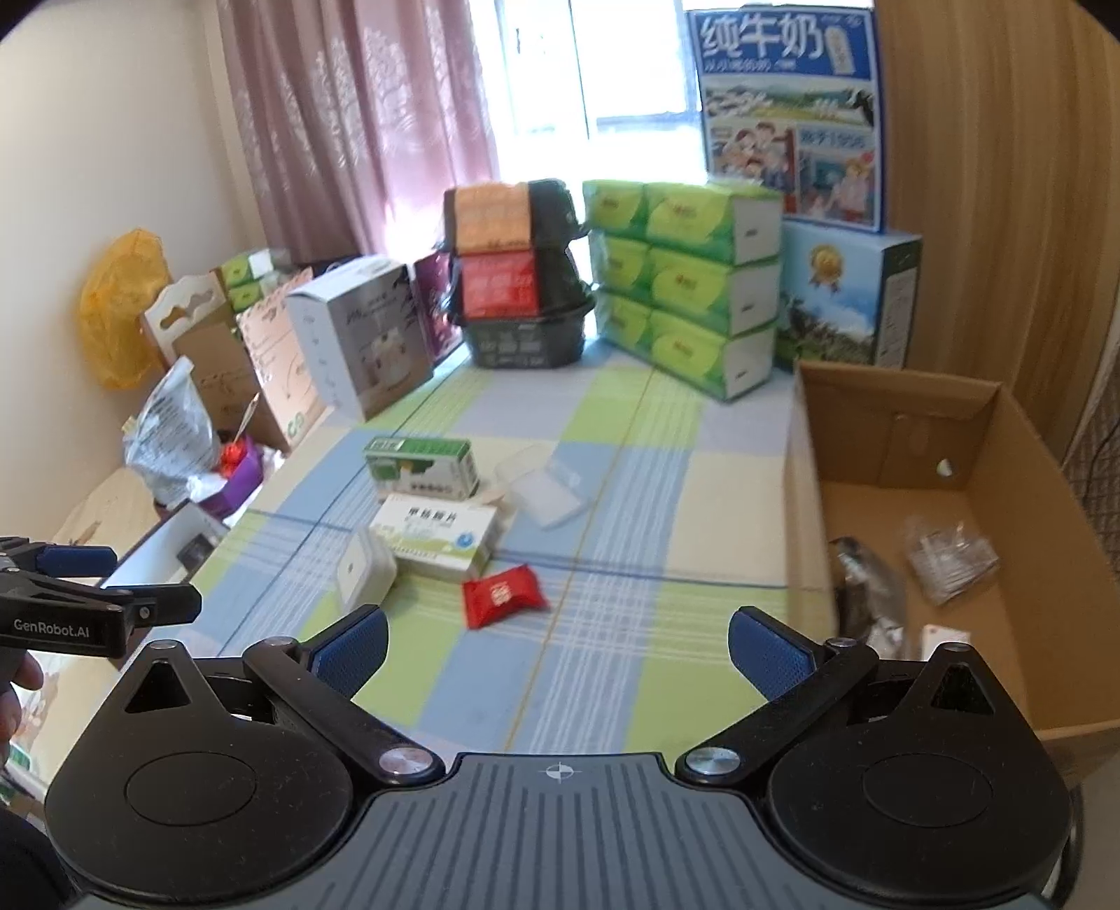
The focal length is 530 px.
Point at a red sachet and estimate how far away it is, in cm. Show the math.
Location: (502, 596)
Endpoints: (463, 608), (540, 584)
Span in the image = sqrt((540 - 463)^2 + (608 - 584)^2) = 81 px
True span: about 6.6 cm
Depth = focal length * true span / span in the image = 530 * 6.6 / 81 = 43.2 cm
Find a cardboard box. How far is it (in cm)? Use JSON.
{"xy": [995, 435], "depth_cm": 35.8}
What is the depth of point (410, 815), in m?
0.047
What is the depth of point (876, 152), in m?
0.412
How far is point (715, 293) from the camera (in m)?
0.527
